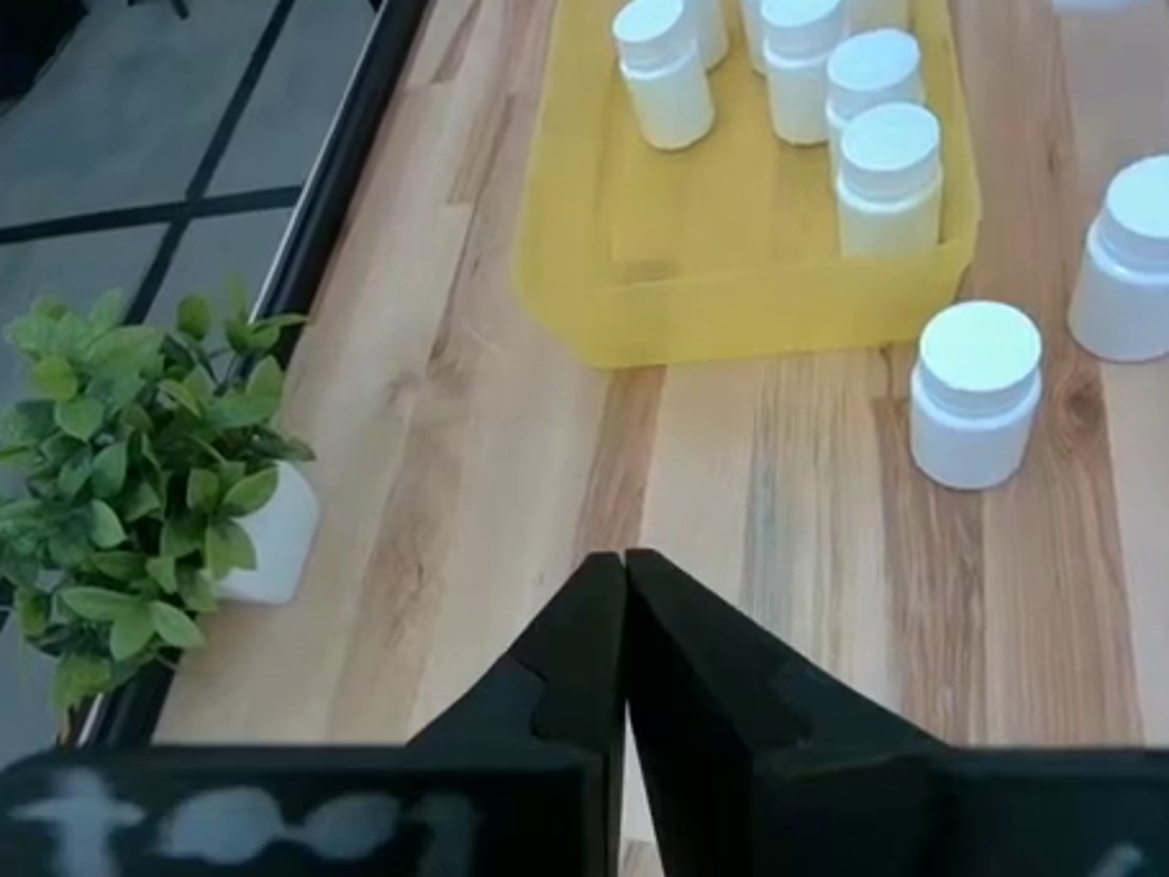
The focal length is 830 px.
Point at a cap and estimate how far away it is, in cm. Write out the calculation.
Pixel: (813, 37)
Edges: (762, 16), (844, 16)
Apparent size = 844 - 762 = 82 px
Actual size: about 3.5 cm
Distance from the camera = focal length * actual size / apparent size = 830 * 3.5 / 82 = 35.4 cm
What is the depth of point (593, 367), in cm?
40.2
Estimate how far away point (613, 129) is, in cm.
47.8
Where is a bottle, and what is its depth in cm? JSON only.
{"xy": [1160, 229], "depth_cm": 26.1}
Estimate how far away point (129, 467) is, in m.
0.30
